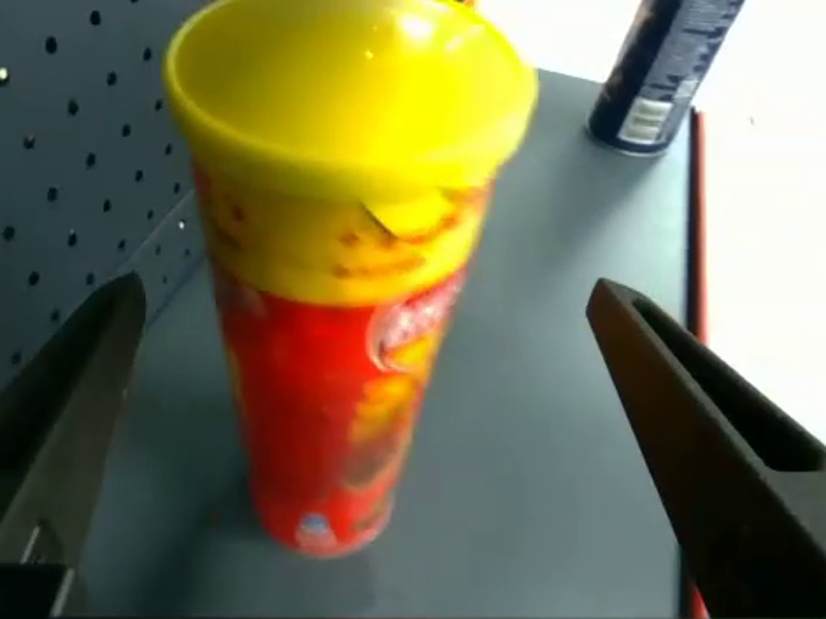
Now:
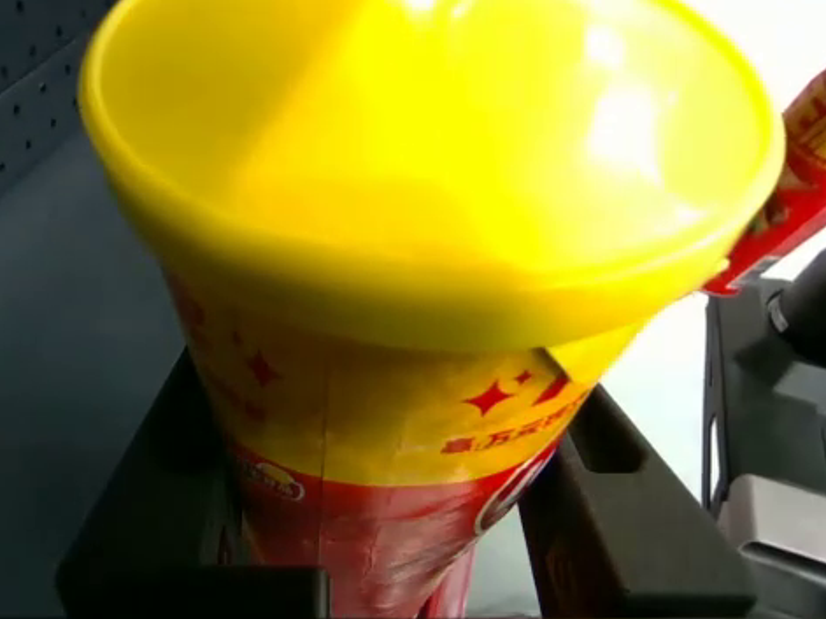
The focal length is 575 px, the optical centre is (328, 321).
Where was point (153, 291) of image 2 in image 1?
hidden
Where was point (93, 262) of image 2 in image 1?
hidden
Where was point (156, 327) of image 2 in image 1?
hidden
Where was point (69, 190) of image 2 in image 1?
hidden
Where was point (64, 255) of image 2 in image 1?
hidden
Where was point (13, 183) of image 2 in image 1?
[190, 263]
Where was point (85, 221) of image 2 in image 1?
hidden
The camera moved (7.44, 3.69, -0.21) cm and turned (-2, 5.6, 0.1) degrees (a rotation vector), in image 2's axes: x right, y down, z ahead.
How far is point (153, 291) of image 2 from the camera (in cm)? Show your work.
In image 1: hidden, so can't triangulate
Depth by eye ≈ 31.4 cm
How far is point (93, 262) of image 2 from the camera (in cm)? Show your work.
In image 1: hidden, so can't triangulate
Depth by eye ≈ 32.4 cm
